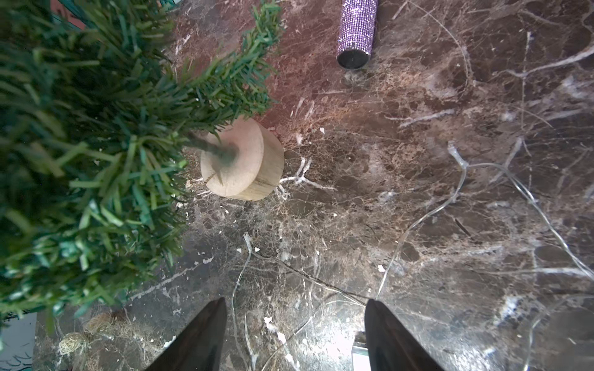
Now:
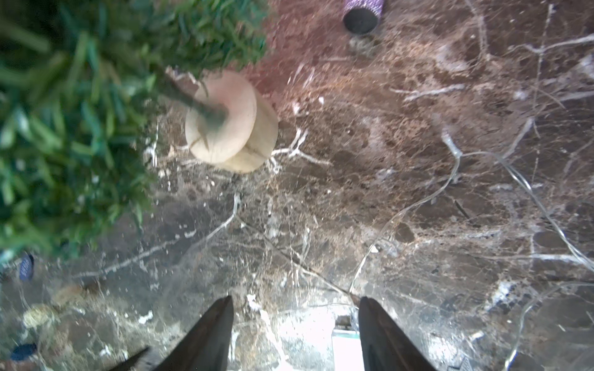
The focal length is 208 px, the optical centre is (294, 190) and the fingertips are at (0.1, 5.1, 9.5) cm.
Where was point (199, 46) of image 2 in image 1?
[214, 109]
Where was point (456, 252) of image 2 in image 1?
[461, 268]
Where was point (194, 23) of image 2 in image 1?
[209, 92]
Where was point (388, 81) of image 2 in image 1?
[382, 109]
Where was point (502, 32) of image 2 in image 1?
[485, 60]
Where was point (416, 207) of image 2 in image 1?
[419, 227]
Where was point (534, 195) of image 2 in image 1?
[537, 207]
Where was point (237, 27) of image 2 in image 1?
[244, 88]
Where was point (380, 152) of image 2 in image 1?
[380, 176]
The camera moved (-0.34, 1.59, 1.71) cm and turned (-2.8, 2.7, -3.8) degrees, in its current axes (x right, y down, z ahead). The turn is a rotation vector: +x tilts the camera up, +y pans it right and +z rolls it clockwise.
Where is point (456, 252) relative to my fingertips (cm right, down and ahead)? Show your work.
Match in image 1: (461, 268)
Lens distortion: small
Corrected for the turn = (461, 268) rotated by (2.8, -2.7, 3.8) degrees = (438, 264)
Disparity in x = 438 - 456 = -18 px
Pixels from centre = 438 - 294 = 144 px
Depth = (focal length * move right - pixels from centre * move ahead) / disparity = (208 * (-0.34) - 144 * 1.71) / (-18) = (-70.72 - 246.24) / (-18) = -316.96 / (-18) = 17.6 cm
Right of the camera: about 13.8 cm
Down from the camera: about 4.9 cm
Offset = (right, down, depth) - fingertips = (13.8, 4.9, 17.6) - (0.1, 5.1, 9.5) = (13.7, -0.2, 8.1) cm
Is that point where the fingertips would close? no
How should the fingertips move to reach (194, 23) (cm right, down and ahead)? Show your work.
Match in image 1: (209, 92)
Lens distortion: small
Corrected for the turn = (209, 92) rotated by (2.8, -2.7, 3.8) degrees = (202, 71)
Disparity in y = 71 - 23 = 48 px
Pixels from centre = 71 - 190 = -119 px
Depth = (focal length * move down - pixels from centre * move ahead) / disparity = (208 * 1.59 - (-119) * 1.71) / 48 = (330.72 - (-203.49)) / 48 = 534.21 / 48 = 11.1 cm
Right of the camera: about -5.4 cm
Down from the camera: about -8.4 cm
Offset = (right, down, depth) - fingertips = (-5.4, -8.4, 11.1) - (0.1, 5.1, 9.5) = (-5.5, -13.5, 1.6) cm
Is that point where the fingertips would close? no
